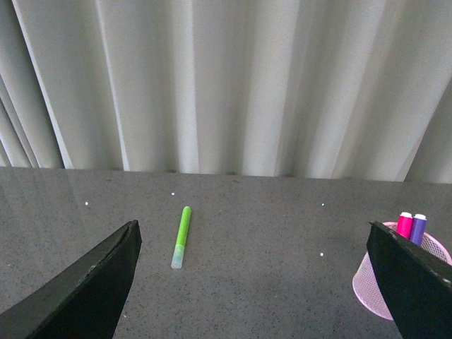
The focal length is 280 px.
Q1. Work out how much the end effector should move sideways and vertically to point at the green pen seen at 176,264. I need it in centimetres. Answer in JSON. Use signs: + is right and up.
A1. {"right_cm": -8.3, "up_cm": -26.7}

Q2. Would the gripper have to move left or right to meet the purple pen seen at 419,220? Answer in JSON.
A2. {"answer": "right"}

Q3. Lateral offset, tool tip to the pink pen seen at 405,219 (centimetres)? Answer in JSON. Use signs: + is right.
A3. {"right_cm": 22.8}

